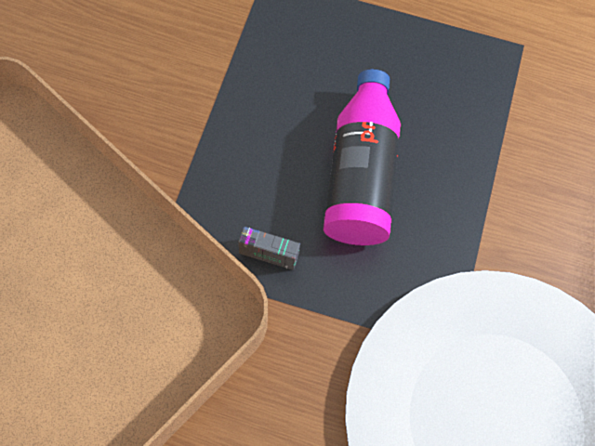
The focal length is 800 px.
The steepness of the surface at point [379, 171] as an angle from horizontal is 26 degrees.
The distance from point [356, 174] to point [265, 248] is 10.1 centimeters.
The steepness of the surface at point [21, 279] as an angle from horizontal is 0 degrees.
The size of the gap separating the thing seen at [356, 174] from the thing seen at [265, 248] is 2.5 centimeters.
